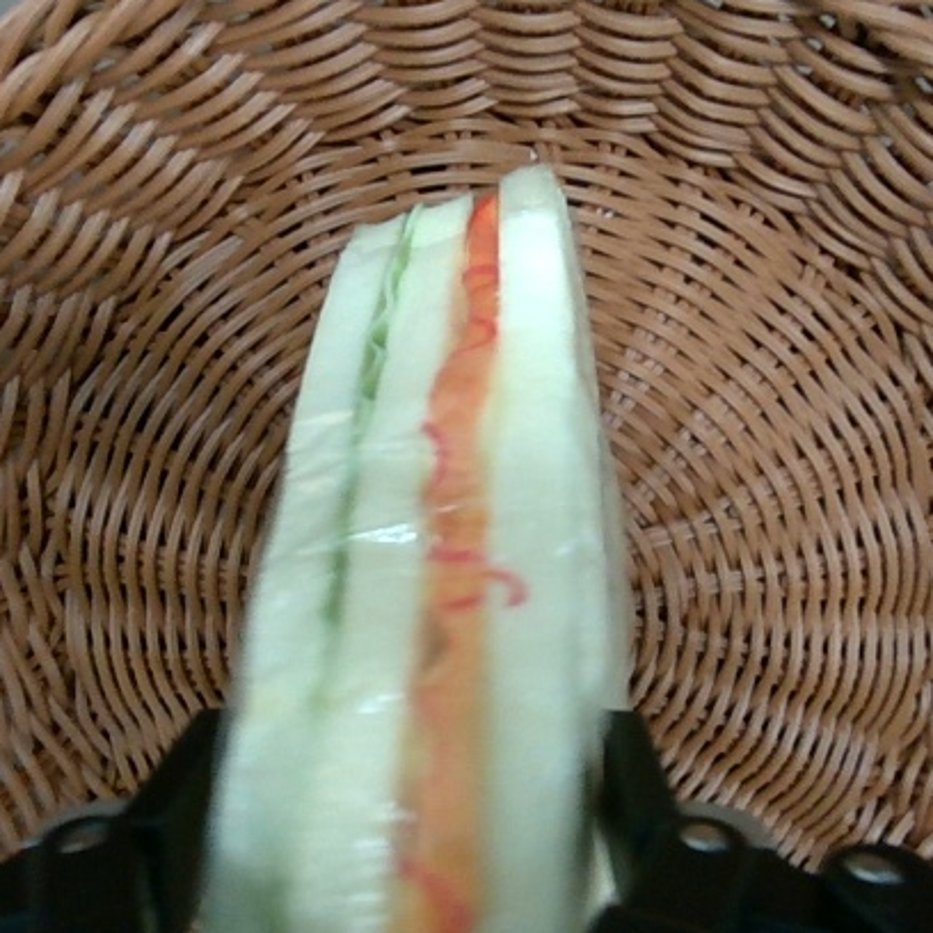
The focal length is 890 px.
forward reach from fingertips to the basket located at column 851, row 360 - 4.9 centimeters
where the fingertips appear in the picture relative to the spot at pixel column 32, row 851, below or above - above
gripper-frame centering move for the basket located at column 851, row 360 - right: 9.4 centimeters, up: 6.8 centimeters
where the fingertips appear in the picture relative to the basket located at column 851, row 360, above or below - below
